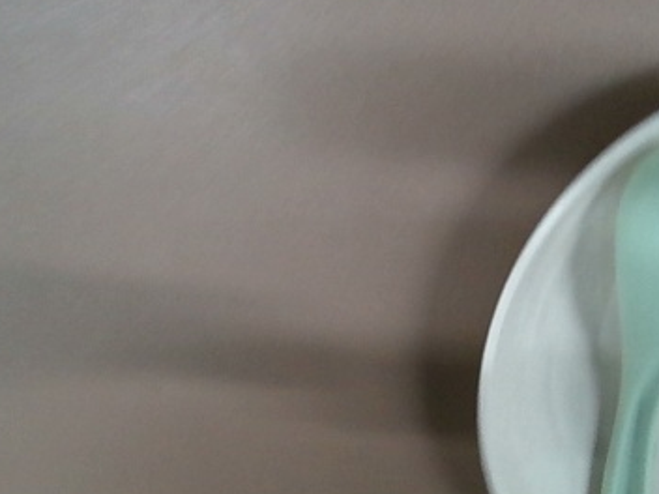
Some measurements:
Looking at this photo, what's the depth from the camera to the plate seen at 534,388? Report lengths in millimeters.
239
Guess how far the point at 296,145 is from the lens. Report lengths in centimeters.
23
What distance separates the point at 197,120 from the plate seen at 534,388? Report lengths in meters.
0.14
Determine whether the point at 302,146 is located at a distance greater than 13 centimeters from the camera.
yes
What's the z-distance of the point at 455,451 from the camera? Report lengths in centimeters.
25
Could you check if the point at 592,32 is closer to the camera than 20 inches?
yes
